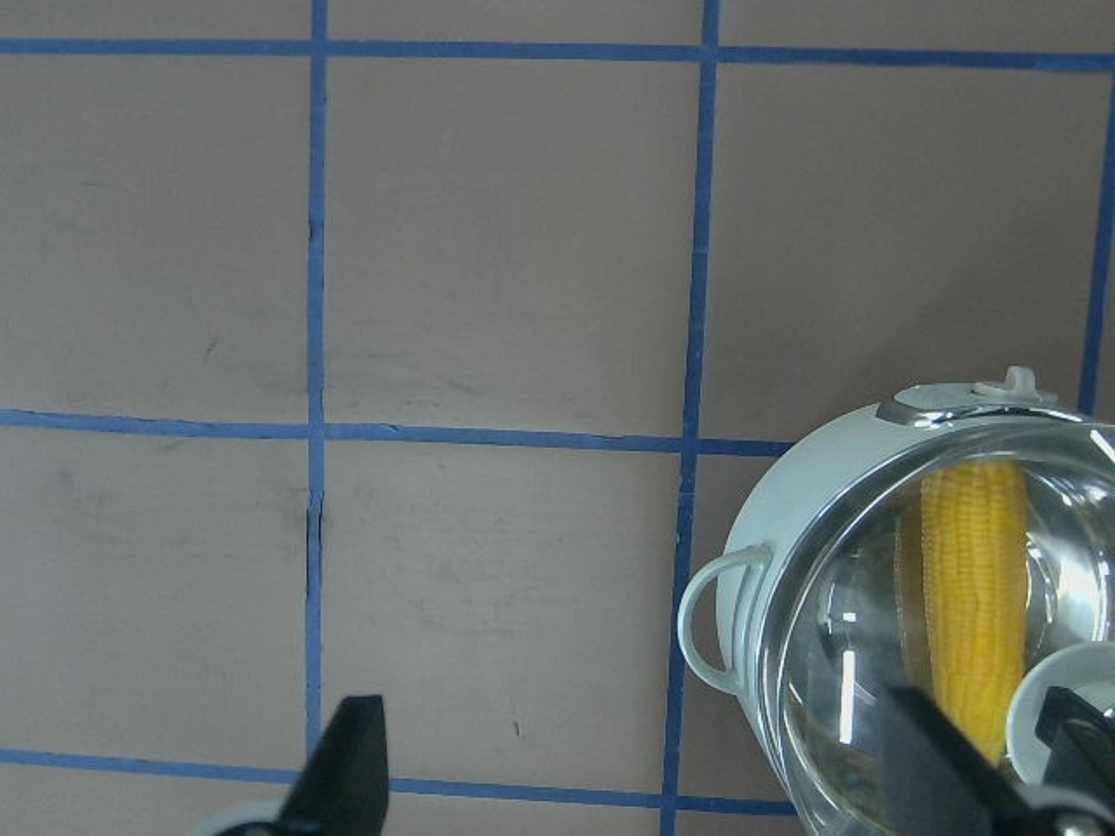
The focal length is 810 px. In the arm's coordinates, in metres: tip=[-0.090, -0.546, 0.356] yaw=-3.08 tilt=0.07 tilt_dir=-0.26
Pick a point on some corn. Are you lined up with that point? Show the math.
Corn: pixel (973, 504)
Spot straight below the gripper: (618, 464)
Error right in the image ~ 0.181 m
Error up in the image ~ -0.009 m
Image right, in the arm's axes = (cos(yaw), sin(yaw)) = (cos(-3.08), sin(-3.08)) = (-0.998, -0.062)
Image up, in the arm's axes = (-sin(yaw), cos(yaw)) = (0.062, -0.998)
Move = error right * image right + error up * image up = 0.181 * (-0.998, -0.062) + (-0.009) * (0.062, -0.998) = (-0.181, -0.002) m
Target = tip + move = (-0.090, -0.546) + (-0.181, -0.002) = (-0.271, -0.548) m
Length of the move = sqrt((-0.181)**2 + (-0.002)**2) = 0.181 m
Lined up (within 0.02 m)? 0.181 >= 0.02, so no
